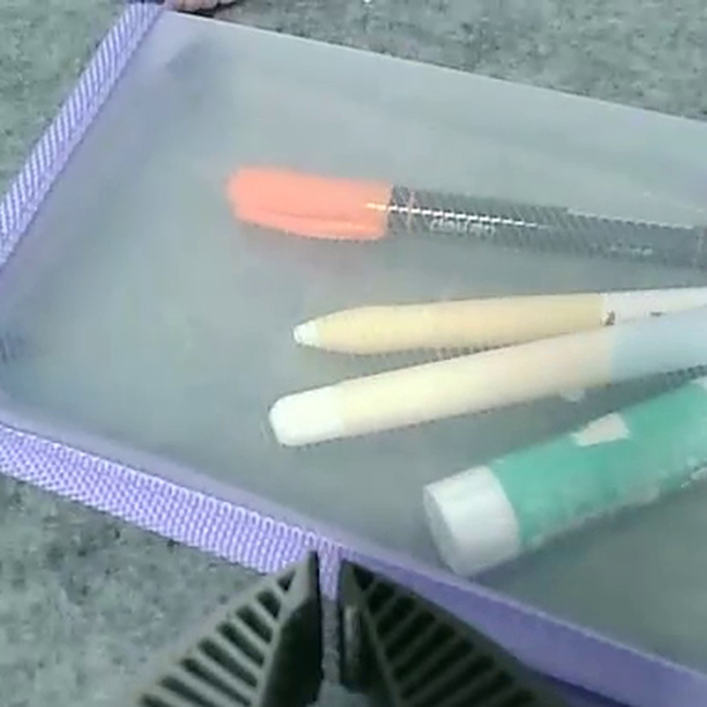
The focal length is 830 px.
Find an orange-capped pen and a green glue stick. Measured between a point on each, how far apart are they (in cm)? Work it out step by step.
Orange-capped pen: at (287, 202), depth ≈ 20.9 cm
Green glue stick: at (491, 512), depth ≈ 16.0 cm
Offset across the image ≈ 8.7 cm
Depth offset = 20.9 − 16.0 = 4.9 cm
Total distance = √(offset across the image² + depth offset²) = √(8.7² + 4.9²) = 10.0 cm
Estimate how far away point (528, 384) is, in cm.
18.0
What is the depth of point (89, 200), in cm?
21.8
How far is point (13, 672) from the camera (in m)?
0.173
